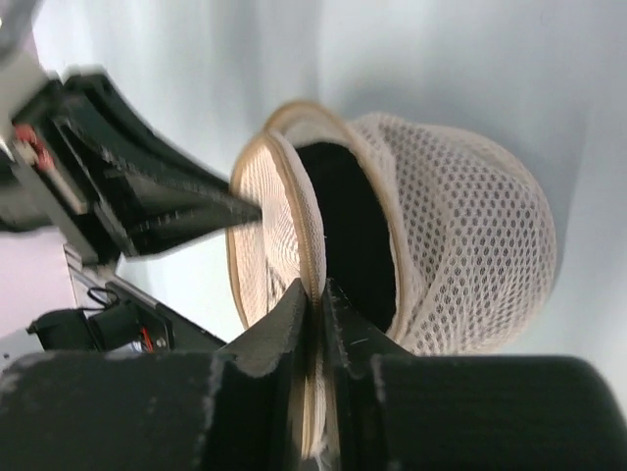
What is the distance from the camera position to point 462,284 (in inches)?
6.58

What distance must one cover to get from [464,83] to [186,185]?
17.4cm

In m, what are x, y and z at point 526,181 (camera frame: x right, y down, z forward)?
(0.111, -0.027, 0.195)

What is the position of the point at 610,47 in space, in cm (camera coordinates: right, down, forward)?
(13.9, -8.6, 17.6)

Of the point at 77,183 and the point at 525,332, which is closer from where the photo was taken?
the point at 77,183

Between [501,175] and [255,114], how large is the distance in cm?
22.1

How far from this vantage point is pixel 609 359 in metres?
0.208

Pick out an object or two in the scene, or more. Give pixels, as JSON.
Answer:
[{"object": "black bra", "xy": [347, 227]}]

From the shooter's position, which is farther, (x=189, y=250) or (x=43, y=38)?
(x=43, y=38)

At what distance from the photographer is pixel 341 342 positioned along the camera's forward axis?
81 mm

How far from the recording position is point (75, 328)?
0.513 m

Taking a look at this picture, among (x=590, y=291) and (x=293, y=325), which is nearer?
(x=293, y=325)

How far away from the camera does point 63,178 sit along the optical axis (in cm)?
19.5

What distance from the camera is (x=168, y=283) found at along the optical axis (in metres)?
0.529

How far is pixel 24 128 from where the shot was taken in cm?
18.3

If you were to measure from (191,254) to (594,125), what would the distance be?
16.25 inches

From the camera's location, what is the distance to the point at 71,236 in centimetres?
21.3

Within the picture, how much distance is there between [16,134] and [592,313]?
316 millimetres
